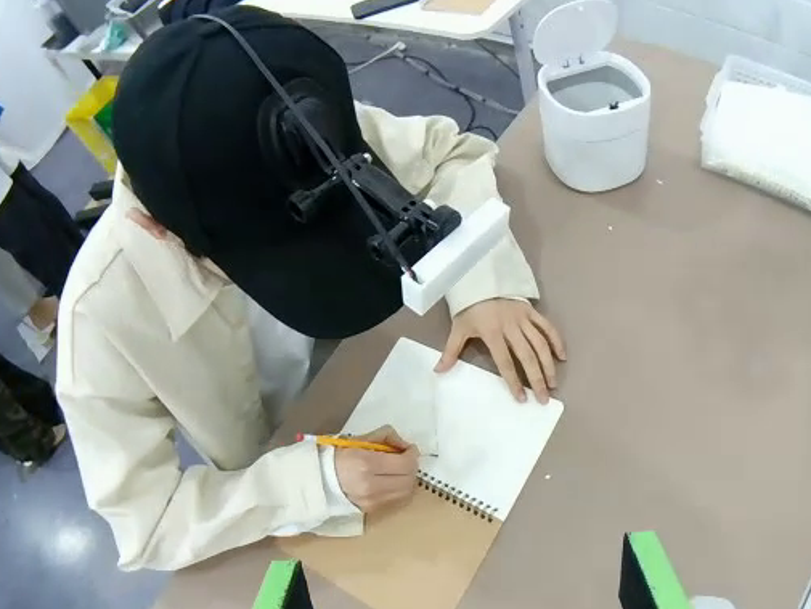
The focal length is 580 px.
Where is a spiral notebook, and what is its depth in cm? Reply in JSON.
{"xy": [410, 566], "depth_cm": 57.0}
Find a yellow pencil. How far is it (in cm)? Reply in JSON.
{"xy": [321, 441], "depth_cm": 57.3}
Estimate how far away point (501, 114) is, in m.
2.047
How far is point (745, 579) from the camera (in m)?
0.482
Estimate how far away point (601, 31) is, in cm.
59.5
